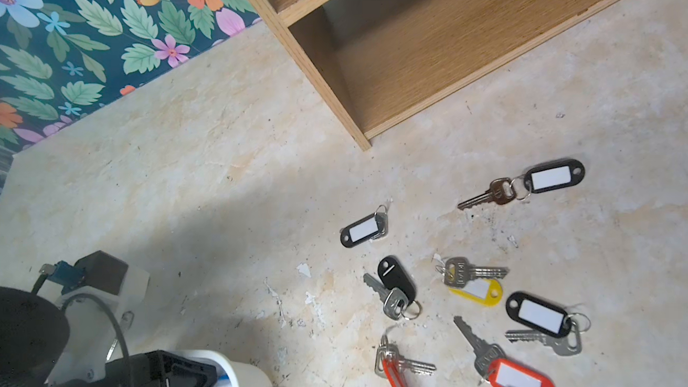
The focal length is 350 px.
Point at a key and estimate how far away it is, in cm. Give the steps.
Location: (459, 270)
Opposite edges: (443, 272), (508, 272)
Size in the image = 508 - 443 = 65 px
Actual size ≈ 5.3 cm
Depth = focal length × actual size / size in the image = 350 × 5.3 / 65 = 28.5 cm
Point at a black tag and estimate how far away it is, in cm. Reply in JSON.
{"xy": [532, 312], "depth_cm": 27.6}
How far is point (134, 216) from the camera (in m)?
0.507
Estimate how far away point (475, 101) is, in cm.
36.7
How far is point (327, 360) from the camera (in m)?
0.324
